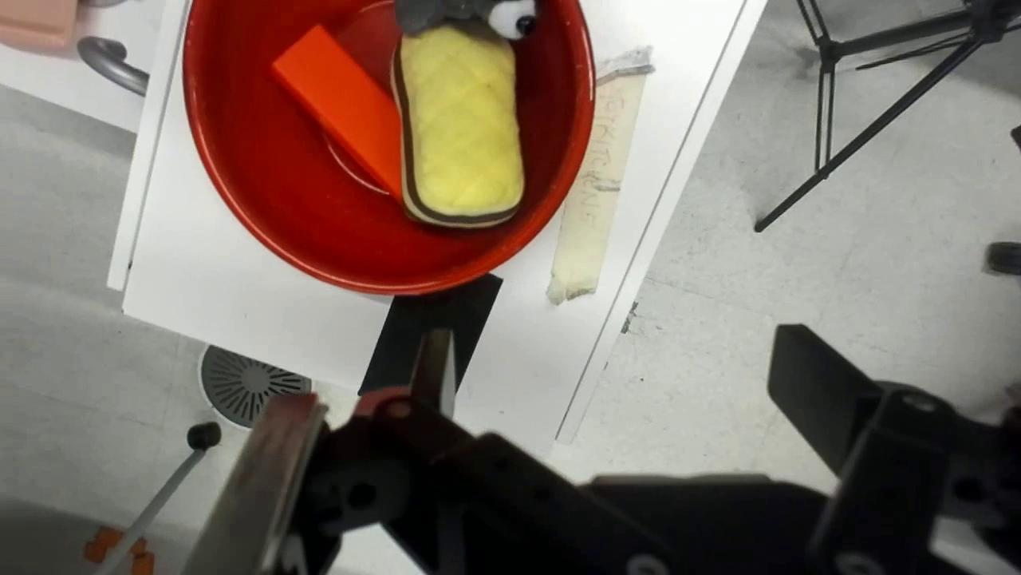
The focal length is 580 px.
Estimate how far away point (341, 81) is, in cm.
25.7
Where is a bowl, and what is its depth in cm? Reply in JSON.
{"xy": [328, 224], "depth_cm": 26.9}
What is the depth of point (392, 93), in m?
0.27
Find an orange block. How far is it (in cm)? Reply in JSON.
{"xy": [321, 74], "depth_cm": 25.5}
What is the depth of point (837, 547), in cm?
7.4
